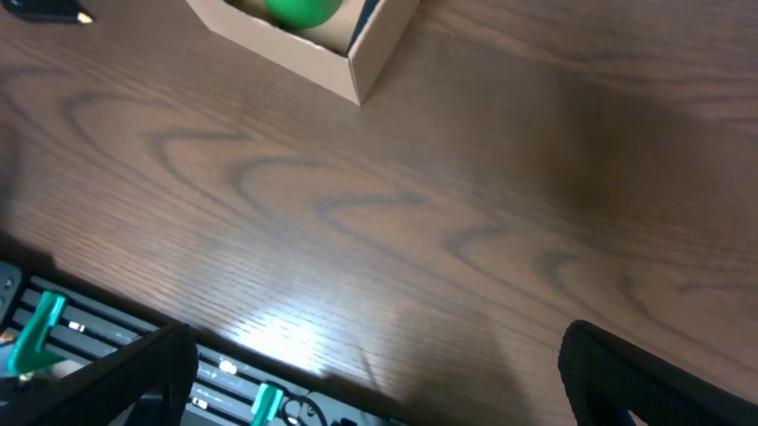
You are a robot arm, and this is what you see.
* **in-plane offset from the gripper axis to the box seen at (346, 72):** left by 27 millimetres, up by 42 millimetres
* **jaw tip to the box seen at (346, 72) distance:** 289 millimetres
